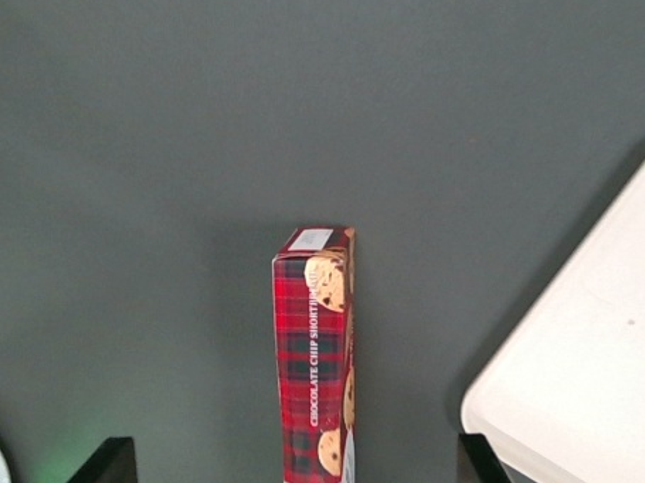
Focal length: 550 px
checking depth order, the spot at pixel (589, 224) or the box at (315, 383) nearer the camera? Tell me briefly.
The box at (315, 383) is nearer.
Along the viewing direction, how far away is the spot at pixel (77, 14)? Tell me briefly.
Looks like 37.6 cm.
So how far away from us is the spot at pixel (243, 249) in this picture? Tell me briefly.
40.9 cm from the camera.
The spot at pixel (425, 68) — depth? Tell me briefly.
Estimated at 37.0 cm.
